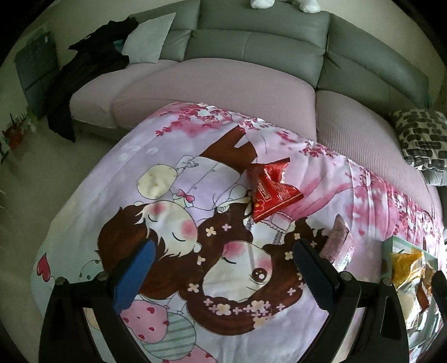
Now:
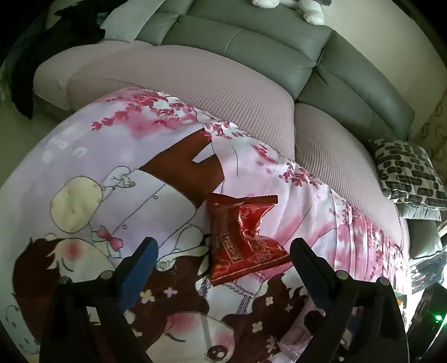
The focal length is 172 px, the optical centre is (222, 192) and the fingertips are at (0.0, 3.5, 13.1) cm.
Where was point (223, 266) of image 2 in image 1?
[260, 205]
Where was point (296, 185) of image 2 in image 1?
[313, 156]
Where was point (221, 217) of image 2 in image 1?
[255, 174]
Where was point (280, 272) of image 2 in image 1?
[304, 216]
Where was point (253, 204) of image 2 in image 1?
[274, 163]
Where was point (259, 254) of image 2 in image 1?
[281, 193]
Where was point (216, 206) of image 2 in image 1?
[251, 169]
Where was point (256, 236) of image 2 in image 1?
[278, 182]
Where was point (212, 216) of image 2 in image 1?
[250, 178]
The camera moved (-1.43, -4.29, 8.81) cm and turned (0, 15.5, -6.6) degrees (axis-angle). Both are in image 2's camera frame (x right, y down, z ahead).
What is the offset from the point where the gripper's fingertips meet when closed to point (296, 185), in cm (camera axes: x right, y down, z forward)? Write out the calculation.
In image 1: (313, 156)
Lens distortion: too large to triangulate
Depth by eye ≈ 24.8 cm
Right of the camera ≈ 11.4 cm
Down from the camera ≈ -1.1 cm
From the fingertips = (right, down, depth) - fingertips = (11.4, -1.1, 24.8) - (0.0, 3.5, 13.1) = (11.4, -4.6, 11.7) cm
Would closing now pinch that exact spot? no
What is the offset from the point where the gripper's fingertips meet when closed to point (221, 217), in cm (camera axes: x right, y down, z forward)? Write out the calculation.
In image 1: (255, 174)
Lens distortion: small
Without the rotation = (255, 174) rotated by (0, -15.5, 6.6) degrees = (210, 175)
Disparity in y = 175 - 217 = -42 px
Pixels from centre = 175 - 192 = -17 px
Depth = (focal length * move down - pixels from centre * move ahead) / disparity = (172 * (-4.29) - (-17) * 8.81) / (-42) = (-737.88 - (-149.77)) / (-42) = -588.11 / (-42) = 14.0 cm
Right of the camera = (x - centre x) * depth / focal length = (221 - 222) * 14.0 / 172 = -0.1 cm
Down from the camera = (y - centre y) * depth / focal length = (217 - 192) * 14.0 / 172 = 2.0 cm
From the fingertips = (right, down, depth) - fingertips = (-0.1, 2.0, 14.0) - (0.0, 3.5, 13.1) = (-0.1, -1.5, 0.9) cm
Would closing now pinch that exact spot? maybe
